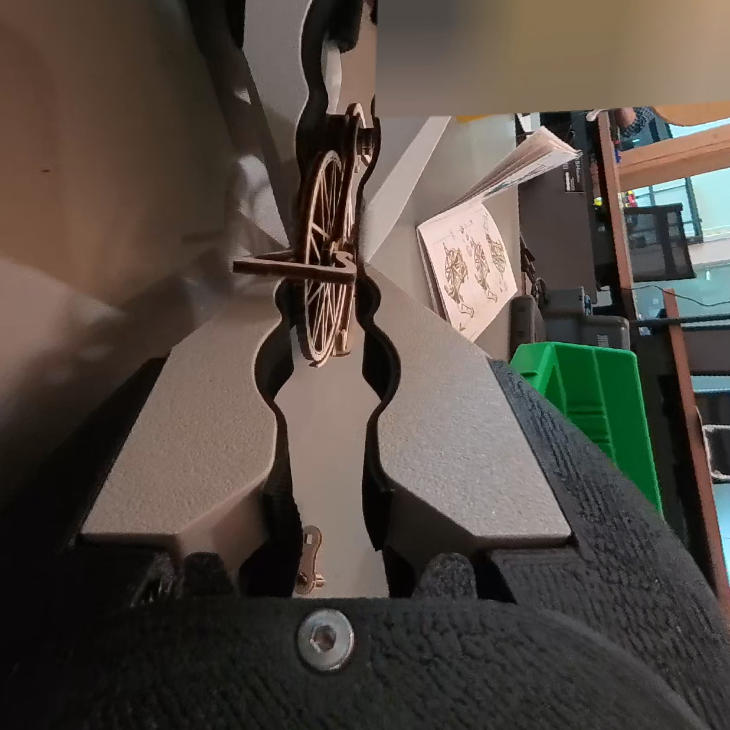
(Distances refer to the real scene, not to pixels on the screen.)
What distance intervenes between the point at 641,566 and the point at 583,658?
18 millimetres

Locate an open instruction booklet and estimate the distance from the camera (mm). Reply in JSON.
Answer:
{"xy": [468, 264], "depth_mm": 349}

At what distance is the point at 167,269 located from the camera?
13.2cm

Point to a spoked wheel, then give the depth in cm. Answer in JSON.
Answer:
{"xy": [324, 233], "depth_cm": 13.2}

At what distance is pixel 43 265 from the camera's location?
0.103 metres

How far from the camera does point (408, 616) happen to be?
2.22 inches

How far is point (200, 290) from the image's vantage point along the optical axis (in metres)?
0.143

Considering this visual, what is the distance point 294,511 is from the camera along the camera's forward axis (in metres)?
0.174

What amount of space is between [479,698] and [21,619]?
0.051 m

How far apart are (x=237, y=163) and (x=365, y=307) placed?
0.084m

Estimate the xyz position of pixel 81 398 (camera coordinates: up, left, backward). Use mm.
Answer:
(-7, 68, -110)

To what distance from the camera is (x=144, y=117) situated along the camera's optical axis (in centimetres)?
12.6

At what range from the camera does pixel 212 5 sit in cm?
15.1

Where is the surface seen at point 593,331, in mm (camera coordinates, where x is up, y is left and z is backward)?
(44, -249, -547)

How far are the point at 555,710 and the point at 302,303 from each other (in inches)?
3.73

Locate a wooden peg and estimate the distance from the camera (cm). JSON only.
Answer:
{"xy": [260, 267], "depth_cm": 11.0}

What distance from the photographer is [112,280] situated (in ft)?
0.385
